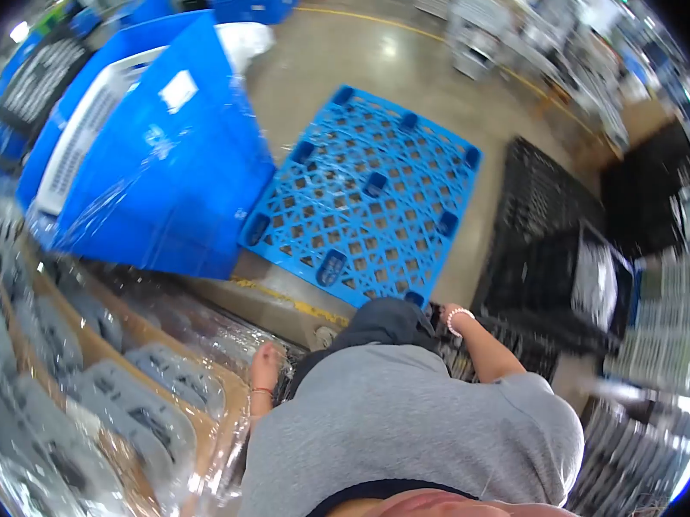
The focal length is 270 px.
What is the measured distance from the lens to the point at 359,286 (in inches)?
50.72

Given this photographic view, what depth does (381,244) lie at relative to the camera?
130.8 centimetres

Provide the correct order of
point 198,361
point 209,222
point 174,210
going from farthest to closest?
point 209,222 > point 174,210 > point 198,361

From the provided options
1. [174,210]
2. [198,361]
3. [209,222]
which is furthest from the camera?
[209,222]

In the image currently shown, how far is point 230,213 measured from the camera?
1.125 meters

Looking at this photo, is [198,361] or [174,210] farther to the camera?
[174,210]

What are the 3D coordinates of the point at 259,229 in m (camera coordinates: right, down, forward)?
(-0.465, -0.160, 1.402)

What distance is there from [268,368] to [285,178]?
104.1cm

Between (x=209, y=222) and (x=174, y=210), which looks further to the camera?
(x=209, y=222)

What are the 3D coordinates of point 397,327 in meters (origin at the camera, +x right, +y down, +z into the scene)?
(0.111, 0.144, 0.534)

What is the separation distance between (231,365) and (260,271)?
68.0cm

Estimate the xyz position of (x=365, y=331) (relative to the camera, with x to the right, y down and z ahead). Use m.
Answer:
(0.045, 0.158, 0.560)

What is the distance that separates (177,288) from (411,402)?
4.628 ft

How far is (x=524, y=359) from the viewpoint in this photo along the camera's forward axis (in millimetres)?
1247

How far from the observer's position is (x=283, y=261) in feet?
4.209

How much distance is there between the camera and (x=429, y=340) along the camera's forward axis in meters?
0.514

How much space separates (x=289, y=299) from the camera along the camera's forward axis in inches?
53.54

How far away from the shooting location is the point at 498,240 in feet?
4.289

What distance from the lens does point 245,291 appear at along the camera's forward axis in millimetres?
1347

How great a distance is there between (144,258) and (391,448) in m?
0.795

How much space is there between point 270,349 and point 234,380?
0.196 m

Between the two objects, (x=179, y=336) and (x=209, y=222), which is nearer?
(x=179, y=336)

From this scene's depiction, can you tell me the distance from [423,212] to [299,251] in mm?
658
